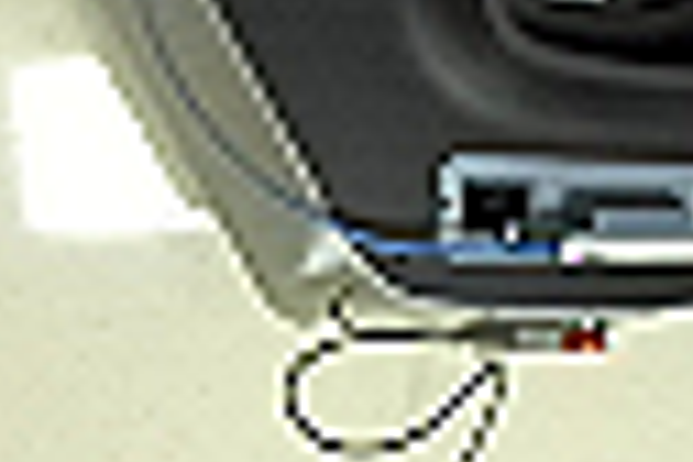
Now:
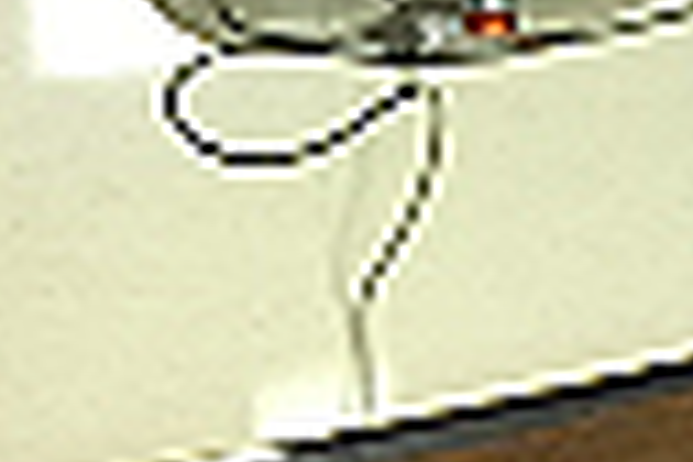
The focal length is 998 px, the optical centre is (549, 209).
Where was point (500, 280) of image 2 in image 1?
out of view
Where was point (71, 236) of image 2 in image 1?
out of view
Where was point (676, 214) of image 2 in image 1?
out of view
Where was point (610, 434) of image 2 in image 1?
out of view
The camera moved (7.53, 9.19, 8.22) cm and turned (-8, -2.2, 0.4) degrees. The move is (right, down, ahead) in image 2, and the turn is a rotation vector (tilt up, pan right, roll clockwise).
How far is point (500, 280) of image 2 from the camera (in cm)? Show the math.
Same point in image 1: out of view, so can't triangulate
Estimated depth ≈ 100.8 cm
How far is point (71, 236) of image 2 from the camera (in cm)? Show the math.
Same point in image 1: out of view, so can't triangulate
Estimated depth ≈ 80.1 cm
